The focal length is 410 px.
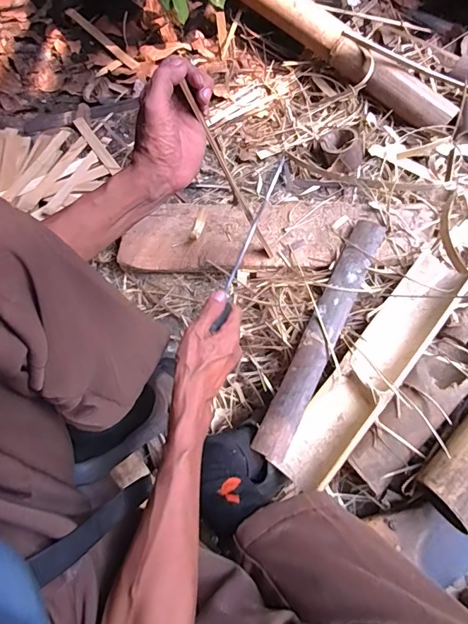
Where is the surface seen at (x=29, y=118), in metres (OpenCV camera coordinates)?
(-0.490, -0.470, 0.922)

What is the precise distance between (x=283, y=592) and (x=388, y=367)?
1.020 ft

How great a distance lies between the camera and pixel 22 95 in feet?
3.113

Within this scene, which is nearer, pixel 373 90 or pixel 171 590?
pixel 171 590

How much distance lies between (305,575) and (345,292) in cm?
35.6

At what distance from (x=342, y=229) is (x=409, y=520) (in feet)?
1.411

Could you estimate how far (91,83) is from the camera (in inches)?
35.65

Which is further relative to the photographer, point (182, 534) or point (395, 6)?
point (395, 6)

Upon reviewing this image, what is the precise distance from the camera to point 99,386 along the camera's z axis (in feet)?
1.315

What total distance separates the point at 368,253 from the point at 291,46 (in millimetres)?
552

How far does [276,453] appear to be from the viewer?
59.8cm

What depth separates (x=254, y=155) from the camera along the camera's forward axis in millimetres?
788

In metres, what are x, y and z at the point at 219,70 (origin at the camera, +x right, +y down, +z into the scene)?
(-0.033, -0.577, 0.882)

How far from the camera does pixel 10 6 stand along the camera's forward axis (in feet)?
3.396

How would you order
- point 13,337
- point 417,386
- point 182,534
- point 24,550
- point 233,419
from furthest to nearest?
point 233,419
point 417,386
point 182,534
point 24,550
point 13,337

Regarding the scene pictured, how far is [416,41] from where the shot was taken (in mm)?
840

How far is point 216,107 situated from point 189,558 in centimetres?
80.4

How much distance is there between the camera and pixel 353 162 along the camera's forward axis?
2.445 feet

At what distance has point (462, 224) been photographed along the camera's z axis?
27.00 inches

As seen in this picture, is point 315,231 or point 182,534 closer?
point 182,534

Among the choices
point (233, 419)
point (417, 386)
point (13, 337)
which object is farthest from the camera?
point (233, 419)

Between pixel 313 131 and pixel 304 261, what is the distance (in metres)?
0.297

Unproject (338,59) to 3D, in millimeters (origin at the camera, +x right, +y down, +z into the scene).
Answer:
(215, -517, 746)
